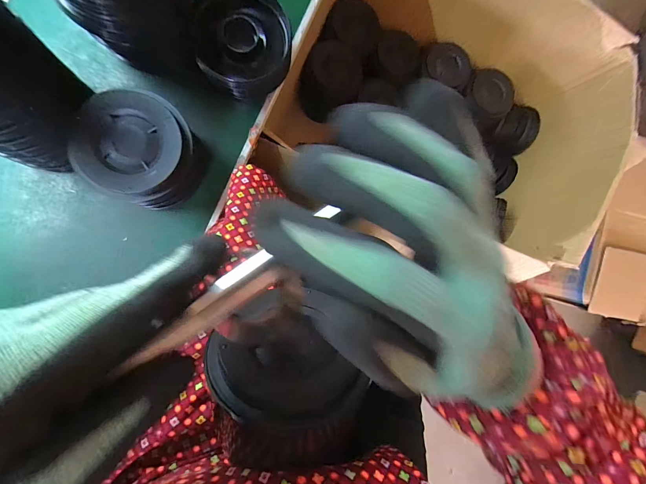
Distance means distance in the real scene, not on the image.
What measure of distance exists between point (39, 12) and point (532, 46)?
92.8 centimetres

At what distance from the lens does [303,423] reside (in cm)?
20.1

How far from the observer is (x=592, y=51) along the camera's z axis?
0.608 metres

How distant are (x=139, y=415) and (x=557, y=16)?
3.087 feet

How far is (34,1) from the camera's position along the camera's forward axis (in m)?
0.377

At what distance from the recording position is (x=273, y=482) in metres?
0.199

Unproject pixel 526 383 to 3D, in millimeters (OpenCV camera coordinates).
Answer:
(116, 80, 167)

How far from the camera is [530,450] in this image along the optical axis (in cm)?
17.2

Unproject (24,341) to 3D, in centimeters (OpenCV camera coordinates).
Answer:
(-9.3, 3.1, 9.2)

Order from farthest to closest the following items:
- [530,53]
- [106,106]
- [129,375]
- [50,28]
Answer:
[530,53] > [50,28] > [106,106] > [129,375]

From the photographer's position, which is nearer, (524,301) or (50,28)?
(524,301)

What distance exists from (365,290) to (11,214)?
0.498 meters

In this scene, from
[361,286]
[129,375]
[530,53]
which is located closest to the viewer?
[361,286]

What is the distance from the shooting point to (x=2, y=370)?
0.085 m

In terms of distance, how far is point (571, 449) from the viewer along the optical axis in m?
0.180

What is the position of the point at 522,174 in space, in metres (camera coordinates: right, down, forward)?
(0.538, -0.182, 0.795)

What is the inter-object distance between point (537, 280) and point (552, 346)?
121.7 centimetres

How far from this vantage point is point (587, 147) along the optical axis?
637 mm

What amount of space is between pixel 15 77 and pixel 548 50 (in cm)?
93.3

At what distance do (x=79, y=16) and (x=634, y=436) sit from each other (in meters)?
0.611

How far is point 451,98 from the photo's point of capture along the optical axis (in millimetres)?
125

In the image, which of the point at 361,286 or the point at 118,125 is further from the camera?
the point at 118,125

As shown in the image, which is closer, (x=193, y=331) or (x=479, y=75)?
(x=193, y=331)
